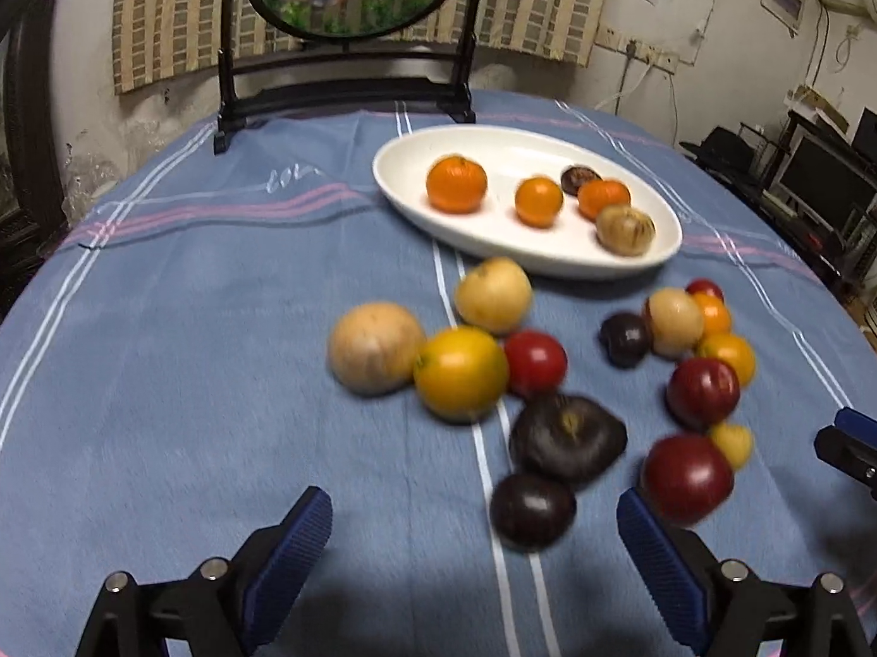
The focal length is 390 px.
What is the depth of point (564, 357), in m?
0.171
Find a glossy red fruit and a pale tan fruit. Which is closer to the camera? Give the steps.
Glossy red fruit: pixel (688, 479), depth ≈ 12.9 cm
Pale tan fruit: pixel (375, 347), depth ≈ 15.4 cm
Compare the depths: 12.9 < 15.4
Closer: glossy red fruit
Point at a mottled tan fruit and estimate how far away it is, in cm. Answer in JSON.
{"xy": [625, 230], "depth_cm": 24.7}
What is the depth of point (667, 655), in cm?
10.7
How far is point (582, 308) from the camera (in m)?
0.229
